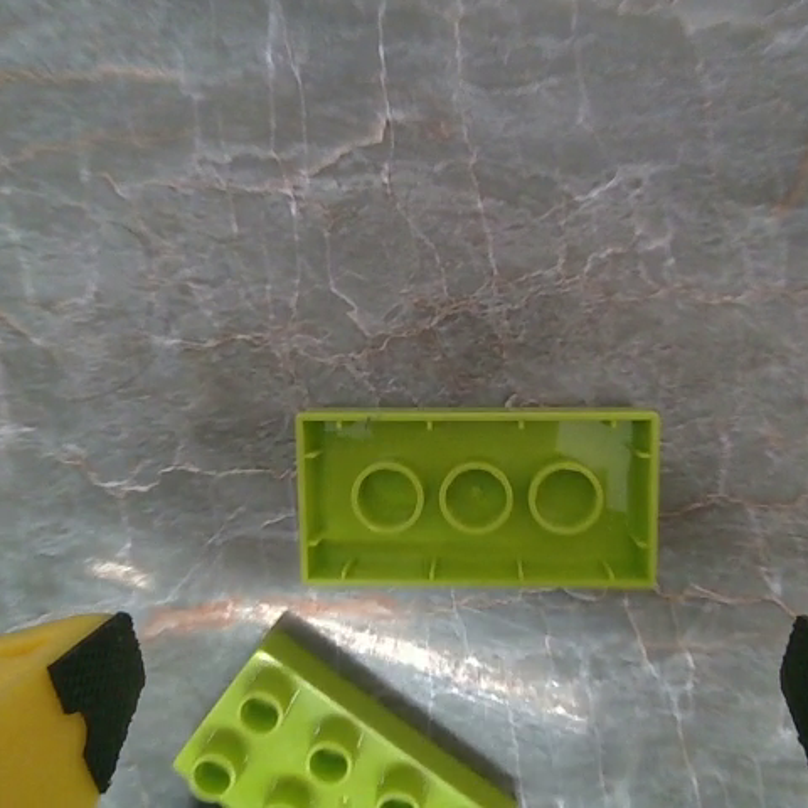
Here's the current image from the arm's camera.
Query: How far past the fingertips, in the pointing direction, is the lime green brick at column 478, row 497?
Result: 3.2cm.
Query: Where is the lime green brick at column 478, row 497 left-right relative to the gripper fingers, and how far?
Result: 0.3cm right.
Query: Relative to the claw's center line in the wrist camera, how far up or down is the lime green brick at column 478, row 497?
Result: 0.3cm up.
